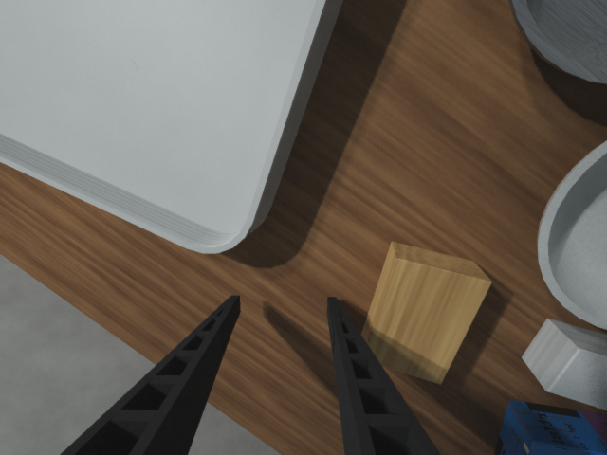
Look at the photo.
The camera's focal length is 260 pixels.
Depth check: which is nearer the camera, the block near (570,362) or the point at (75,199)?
The block near (570,362).

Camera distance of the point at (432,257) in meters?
About 0.113 m.

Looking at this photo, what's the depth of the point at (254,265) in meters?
About 0.143 m.

